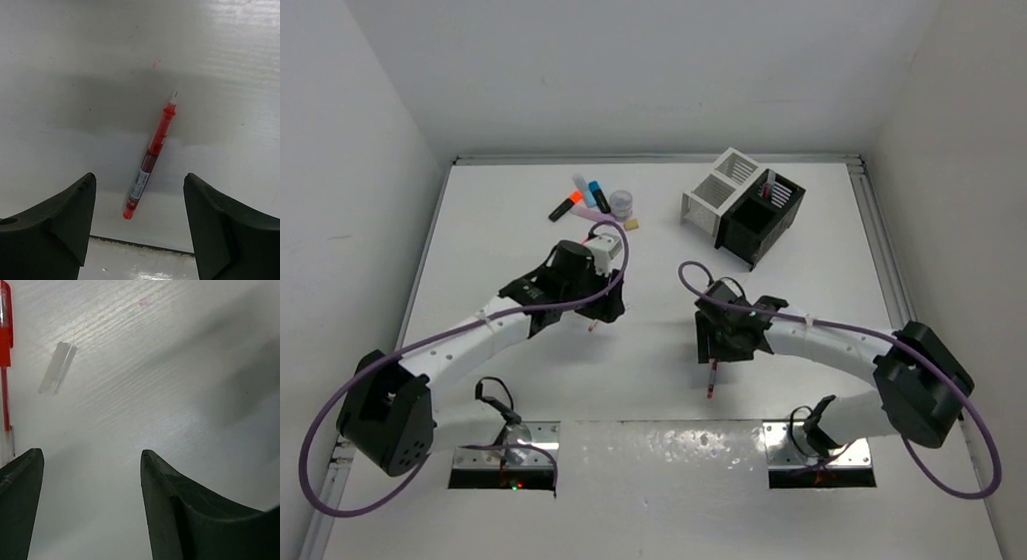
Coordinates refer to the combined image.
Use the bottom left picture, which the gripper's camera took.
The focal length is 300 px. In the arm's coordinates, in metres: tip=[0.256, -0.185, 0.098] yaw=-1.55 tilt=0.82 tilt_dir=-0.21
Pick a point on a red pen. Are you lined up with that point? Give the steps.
Red pen: pixel (1, 350)
Where the gripper would land, going straight down: (67, 430)
Offset right in the image ≈ -0.050 m
Offset up in the image ≈ 0.063 m
Image right, in the arm's axes = (cos(yaw), sin(yaw)) = (cos(-1.55), sin(-1.55)) = (0.021, -1.000)
Image up, in the arm's axes = (-sin(yaw), cos(yaw)) = (1.000, 0.021)
Move = offset right × image right + offset up × image up = -0.050 × (0.021, -1.000) + 0.063 × (1.000, 0.021) = (0.062, 0.051) m
Target = tip + move = (0.256, -0.185) + (0.062, 0.051) = (0.318, -0.134) m
Length of the move = √(0.062² + 0.051²) = 0.080 m
Lined up (within 0.02 m)? 0.080 ≥ 0.02, so no
